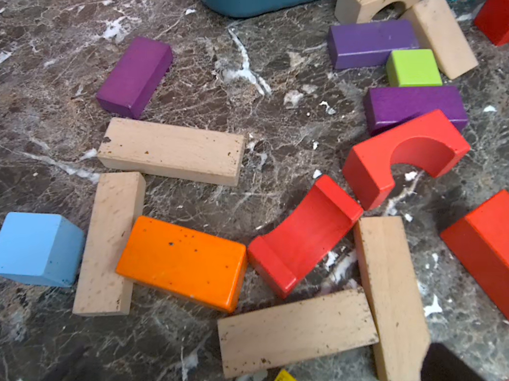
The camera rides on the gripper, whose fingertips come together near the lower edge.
How much do the fingers need to go left or right to get in line with the purple bar at (124, 95)?
A: right by 9 centimetres
B: left by 9 centimetres
B
What is the fingertip distance to the light blue cube at (38, 247)?
A: 19 centimetres
B: 13 centimetres
B
Going 30 centimetres along the direction the fingers point: short of the purple bar at (124, 95) still?
A: No
B: Yes
A
Lateral shift needed to align the end effector with the orange block at (173, 258)?
A: right by 4 centimetres
B: left by 4 centimetres
B
find the forward offset of the orange block at (173, 258) from the fingertips along the gripper's axis
A: 14 centimetres
B: 3 centimetres
C: 7 centimetres
C
